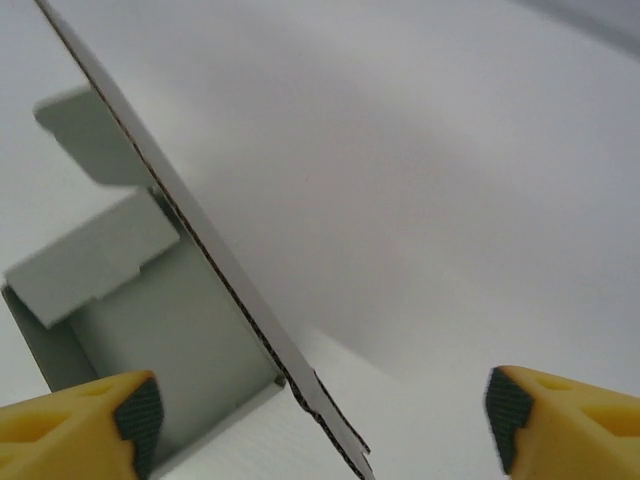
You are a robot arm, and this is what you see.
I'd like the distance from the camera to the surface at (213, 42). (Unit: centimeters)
31.9 cm.
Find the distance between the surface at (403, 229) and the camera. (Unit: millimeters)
Estimated at 285 mm.
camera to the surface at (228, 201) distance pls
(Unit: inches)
About 11.3 in.
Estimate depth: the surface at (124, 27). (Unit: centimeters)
Looks like 32.0 cm.
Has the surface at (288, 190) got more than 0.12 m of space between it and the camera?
Yes.
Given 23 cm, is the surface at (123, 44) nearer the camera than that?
No.
